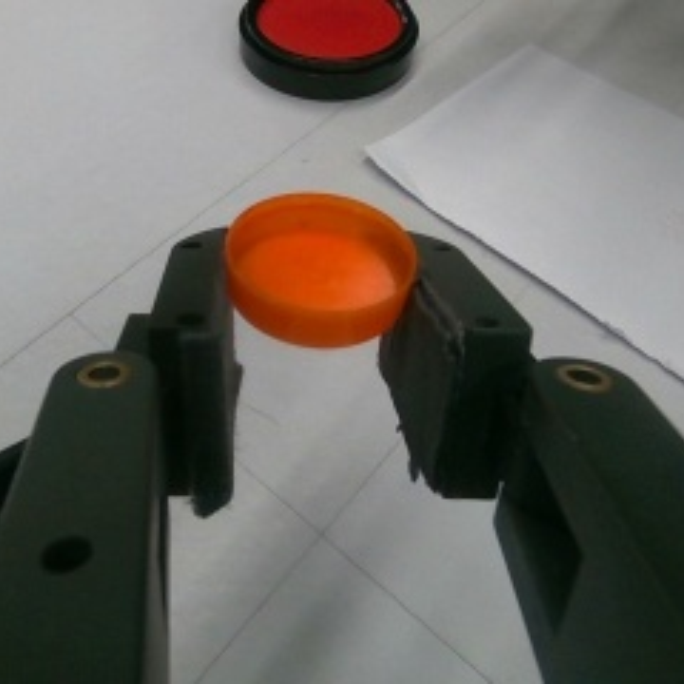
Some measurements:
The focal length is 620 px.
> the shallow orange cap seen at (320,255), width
3.1 cm.
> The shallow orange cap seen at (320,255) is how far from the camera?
10.6 cm.
